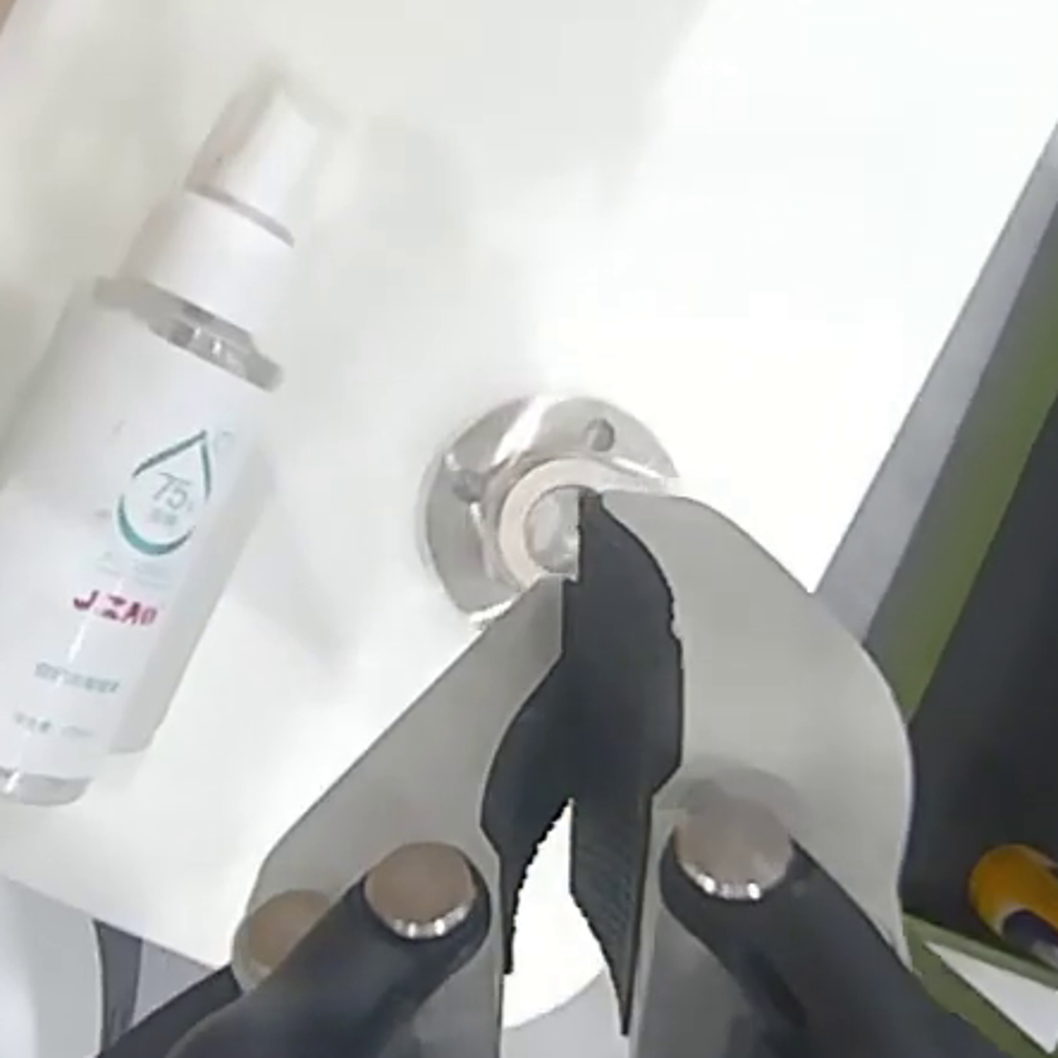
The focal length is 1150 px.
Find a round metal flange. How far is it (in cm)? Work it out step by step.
Pixel: (502, 495)
Edge pixels: (435, 569), (623, 411)
Size in pixels = √((623 − 435)² + (569 − 411)²) = 246 px
Real size ≈ 5.3 cm
Distance from the camera = focal length × real size ÷ size in pixels = 1150 × 5.3 ÷ 246 = 24.8 cm
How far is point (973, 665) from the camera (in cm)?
81.4
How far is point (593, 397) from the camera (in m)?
0.250
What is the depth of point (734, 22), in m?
0.246
